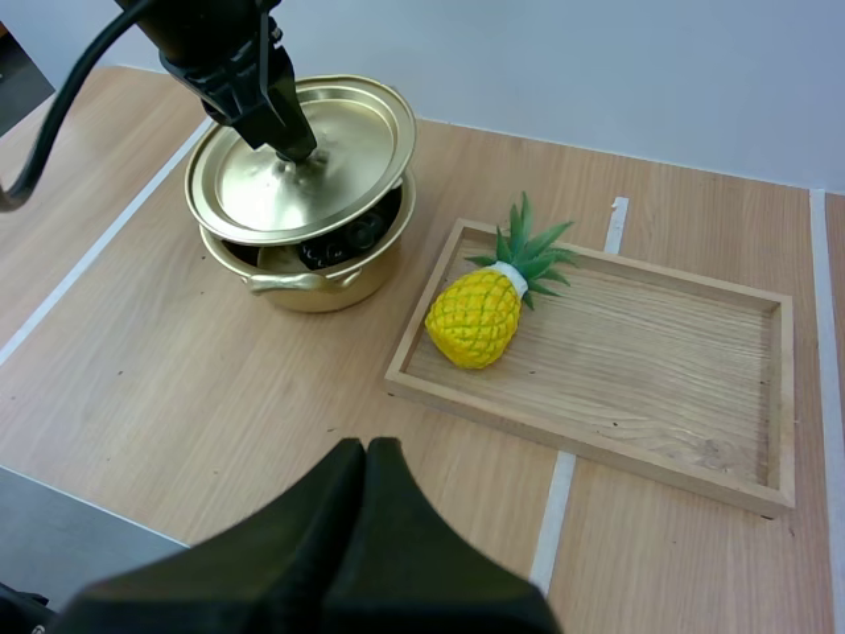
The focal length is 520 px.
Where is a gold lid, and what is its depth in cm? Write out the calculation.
Location: (251, 197)
Opposite edges: (197, 218), (408, 106)
Size in the image = sqrt((408 - 197)^2 + (218 - 106)^2) = 239 px
True size ≈ 17.0 cm
Depth = focal length * true size / size in the image = 520 * 17.0 / 239 = 37.0 cm
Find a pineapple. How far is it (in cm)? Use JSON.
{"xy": [473, 317], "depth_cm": 33.0}
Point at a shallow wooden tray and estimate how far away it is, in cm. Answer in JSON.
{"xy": [652, 373], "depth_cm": 36.4}
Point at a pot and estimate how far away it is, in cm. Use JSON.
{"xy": [273, 276], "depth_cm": 32.2}
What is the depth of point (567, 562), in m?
0.308
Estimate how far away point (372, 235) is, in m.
0.365
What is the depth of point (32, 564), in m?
0.870
